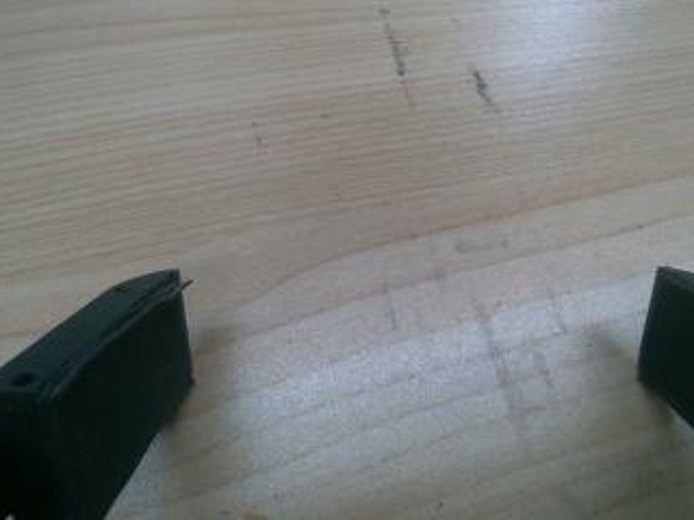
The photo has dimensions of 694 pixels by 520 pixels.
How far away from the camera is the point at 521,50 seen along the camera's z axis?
0.136 metres

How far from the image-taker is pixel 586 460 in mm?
87

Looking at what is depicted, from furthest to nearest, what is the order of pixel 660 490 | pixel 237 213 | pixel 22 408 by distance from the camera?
pixel 237 213 > pixel 660 490 > pixel 22 408

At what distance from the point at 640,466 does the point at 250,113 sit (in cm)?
12.2

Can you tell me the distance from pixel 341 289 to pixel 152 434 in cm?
4.7

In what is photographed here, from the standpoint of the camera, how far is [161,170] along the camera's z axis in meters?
0.122

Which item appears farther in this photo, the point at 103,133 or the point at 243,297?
the point at 103,133

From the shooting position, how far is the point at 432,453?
0.089 meters

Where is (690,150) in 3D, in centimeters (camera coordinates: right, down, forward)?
(8.9, -2.9, 11.8)

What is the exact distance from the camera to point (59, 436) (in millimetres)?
57

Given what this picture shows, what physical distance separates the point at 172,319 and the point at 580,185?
9.8 cm

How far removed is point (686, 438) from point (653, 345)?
2.4 cm

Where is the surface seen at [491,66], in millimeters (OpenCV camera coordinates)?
(42, -56, 134)

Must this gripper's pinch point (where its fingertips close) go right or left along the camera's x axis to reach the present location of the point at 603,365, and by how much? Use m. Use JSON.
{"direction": "right", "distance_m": 0.039}

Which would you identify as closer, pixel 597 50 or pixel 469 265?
pixel 469 265

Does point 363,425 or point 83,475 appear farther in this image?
point 363,425

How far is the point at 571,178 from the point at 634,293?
0.032 m

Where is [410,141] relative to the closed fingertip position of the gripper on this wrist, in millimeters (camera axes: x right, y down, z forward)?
(3, -38, 10)

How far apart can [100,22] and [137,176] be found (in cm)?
6.4

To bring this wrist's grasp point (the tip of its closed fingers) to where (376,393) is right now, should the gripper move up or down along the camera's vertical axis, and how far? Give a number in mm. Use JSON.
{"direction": "down", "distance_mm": 19}

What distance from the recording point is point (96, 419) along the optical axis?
63mm

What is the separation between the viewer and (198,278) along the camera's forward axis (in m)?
0.108

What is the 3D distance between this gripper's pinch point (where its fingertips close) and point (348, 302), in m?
0.017

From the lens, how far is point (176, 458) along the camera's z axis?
0.298ft

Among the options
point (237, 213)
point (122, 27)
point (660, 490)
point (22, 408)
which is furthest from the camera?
point (122, 27)

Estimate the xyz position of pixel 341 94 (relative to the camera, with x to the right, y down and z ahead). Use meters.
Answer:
(-0.001, -0.046, 0.131)

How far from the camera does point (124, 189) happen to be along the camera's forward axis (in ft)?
0.393
